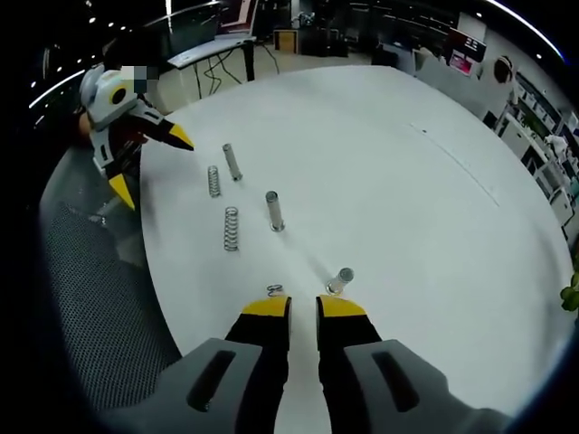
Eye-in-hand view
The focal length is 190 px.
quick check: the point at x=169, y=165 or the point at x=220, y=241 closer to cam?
The point at x=220, y=241 is in front.

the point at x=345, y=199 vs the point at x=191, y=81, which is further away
That would be the point at x=191, y=81.

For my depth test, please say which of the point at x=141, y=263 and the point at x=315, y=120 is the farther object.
It's the point at x=315, y=120.

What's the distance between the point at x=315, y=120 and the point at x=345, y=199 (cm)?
Looks like 20.1 cm.

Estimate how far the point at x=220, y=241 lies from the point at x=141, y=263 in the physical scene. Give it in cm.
Roughly 13.7 cm.

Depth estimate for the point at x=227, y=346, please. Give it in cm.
About 5.5 cm.

